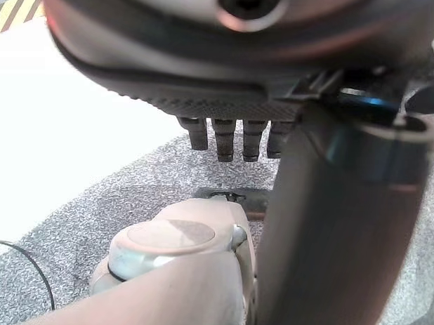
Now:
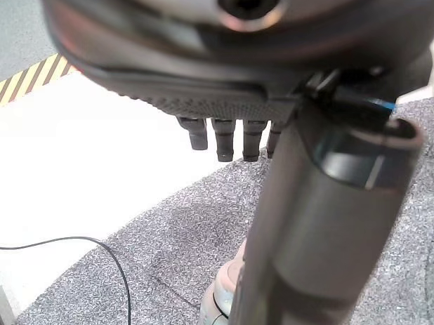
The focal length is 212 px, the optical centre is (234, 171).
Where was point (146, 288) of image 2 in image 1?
[72, 289]
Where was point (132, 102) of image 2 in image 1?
[41, 79]
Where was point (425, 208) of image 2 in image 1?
hidden
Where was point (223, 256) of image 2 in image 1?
hidden
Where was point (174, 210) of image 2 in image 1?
[100, 199]
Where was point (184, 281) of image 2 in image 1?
hidden
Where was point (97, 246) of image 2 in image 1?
[9, 249]
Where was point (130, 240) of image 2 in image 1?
[49, 238]
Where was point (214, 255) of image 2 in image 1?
hidden
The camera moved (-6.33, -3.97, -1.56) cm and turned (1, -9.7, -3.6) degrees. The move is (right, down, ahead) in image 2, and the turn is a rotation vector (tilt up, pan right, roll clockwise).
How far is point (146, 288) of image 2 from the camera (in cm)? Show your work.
Same point in image 1: (72, 289)
Lens distortion: small
Without the rotation = (72, 289) rotated by (-1, 9.7, 3.6) degrees = (115, 273)
Disparity in x = 115 - 146 = -31 px
Pixels from centre = 115 - 234 = -119 px
Depth = (focal length * move right - pixels from centre * move ahead) / disparity = (212 * (-6.33) - (-119) * (-1.56)) / (-31) = (-1341.96 - 185.64) / (-31) = -1527.6 / (-31) = 49.3 cm
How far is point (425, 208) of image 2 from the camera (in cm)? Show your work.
Same point in image 1: hidden, so can't triangulate
Estimated depth ~ 44.2 cm
